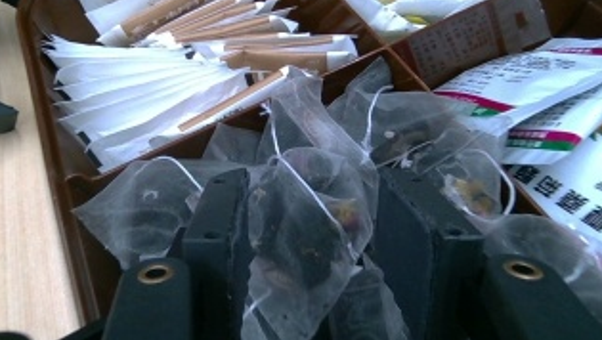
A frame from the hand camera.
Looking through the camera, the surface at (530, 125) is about 14.5cm away.
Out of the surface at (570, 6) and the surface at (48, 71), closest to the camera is the surface at (48, 71).
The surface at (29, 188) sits 20.2cm from the camera.
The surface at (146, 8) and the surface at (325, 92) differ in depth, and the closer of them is the surface at (325, 92).
